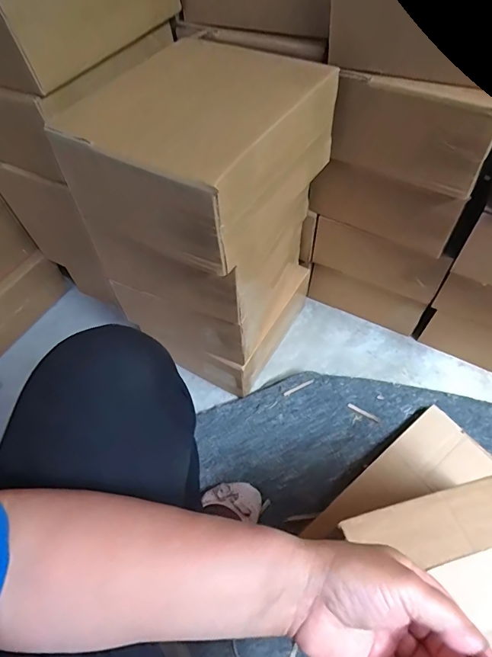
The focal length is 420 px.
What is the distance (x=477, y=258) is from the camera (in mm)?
606

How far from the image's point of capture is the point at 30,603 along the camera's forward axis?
0.256 m

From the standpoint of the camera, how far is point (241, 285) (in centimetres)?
54.2

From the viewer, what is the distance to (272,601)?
26.8cm

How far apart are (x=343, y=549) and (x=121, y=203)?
1.403 ft

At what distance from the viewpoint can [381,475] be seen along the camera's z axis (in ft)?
2.234

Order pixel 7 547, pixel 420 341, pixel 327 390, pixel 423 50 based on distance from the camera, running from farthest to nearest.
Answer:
pixel 423 50 → pixel 420 341 → pixel 327 390 → pixel 7 547

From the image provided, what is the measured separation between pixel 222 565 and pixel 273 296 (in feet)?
1.600

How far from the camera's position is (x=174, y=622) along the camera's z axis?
0.884 feet

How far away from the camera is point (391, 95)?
51.7 cm

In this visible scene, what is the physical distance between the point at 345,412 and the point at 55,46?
2.340 ft

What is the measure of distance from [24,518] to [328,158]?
0.547m

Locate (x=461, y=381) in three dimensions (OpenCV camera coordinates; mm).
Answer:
(423, 104, 833)

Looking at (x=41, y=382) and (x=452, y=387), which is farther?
(x=452, y=387)

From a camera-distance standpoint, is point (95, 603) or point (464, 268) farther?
point (464, 268)

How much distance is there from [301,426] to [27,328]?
22.73 inches

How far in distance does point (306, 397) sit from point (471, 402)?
0.959ft

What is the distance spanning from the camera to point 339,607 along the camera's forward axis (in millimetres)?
262

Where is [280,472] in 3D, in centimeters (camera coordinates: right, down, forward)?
(5.9, 24.4, 72.2)

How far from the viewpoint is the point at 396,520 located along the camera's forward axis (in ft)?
1.458

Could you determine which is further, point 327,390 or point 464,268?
point 327,390

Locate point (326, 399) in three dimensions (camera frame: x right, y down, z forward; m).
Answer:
(0.145, 0.129, 0.769)

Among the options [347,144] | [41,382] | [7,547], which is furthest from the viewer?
[347,144]
